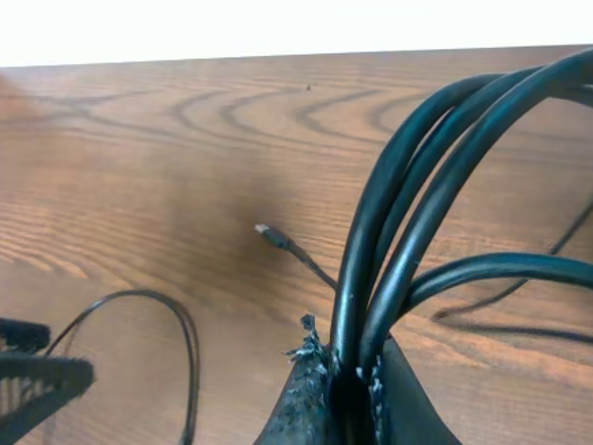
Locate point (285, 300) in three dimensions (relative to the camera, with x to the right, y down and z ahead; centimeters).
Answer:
(-1.0, 7.6, 43.3)

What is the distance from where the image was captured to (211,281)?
1.557 ft

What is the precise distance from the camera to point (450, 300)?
1.230ft

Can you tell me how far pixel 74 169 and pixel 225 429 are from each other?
0.435 metres

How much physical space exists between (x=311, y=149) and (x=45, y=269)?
0.362 meters

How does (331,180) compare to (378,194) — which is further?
(331,180)

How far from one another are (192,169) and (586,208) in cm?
43.3

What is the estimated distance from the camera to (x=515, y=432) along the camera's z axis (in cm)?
31.5

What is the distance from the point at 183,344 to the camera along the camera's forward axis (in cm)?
45.3

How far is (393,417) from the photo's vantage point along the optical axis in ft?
0.214

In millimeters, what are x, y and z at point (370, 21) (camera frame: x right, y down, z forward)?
(85, -232, 501)

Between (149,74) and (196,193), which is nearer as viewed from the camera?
(196,193)

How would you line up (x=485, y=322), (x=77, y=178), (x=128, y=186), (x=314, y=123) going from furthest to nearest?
(x=77, y=178)
(x=128, y=186)
(x=314, y=123)
(x=485, y=322)

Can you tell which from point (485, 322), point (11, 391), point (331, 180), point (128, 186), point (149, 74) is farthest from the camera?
point (149, 74)

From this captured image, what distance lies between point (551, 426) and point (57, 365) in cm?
32.7

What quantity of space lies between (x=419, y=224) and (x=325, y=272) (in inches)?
13.67

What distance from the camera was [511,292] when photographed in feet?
1.176

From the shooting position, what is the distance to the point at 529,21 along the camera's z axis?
429 millimetres

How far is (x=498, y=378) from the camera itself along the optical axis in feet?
1.098

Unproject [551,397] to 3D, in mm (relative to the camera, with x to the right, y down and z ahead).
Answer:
(191, 131, 315)

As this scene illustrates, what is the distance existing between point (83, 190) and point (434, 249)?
470mm

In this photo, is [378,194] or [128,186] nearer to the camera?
[378,194]

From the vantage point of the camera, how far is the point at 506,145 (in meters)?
0.420
